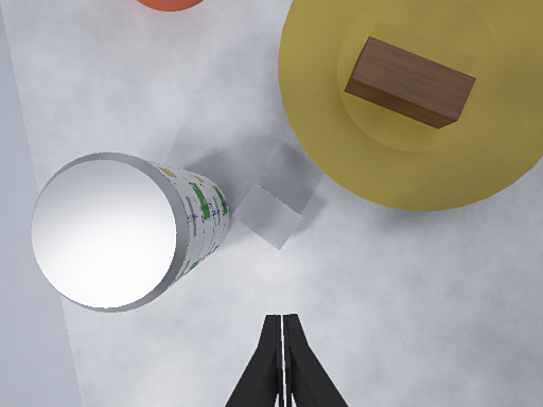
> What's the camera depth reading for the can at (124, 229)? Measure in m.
0.122
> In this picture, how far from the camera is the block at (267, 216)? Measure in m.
0.193
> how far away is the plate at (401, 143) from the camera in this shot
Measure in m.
0.220
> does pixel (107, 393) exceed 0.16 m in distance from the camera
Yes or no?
Yes.
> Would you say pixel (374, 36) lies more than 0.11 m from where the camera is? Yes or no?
Yes.
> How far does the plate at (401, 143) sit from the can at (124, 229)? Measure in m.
0.204
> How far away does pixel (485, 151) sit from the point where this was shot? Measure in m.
0.212
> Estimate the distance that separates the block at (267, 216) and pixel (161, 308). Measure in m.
0.129
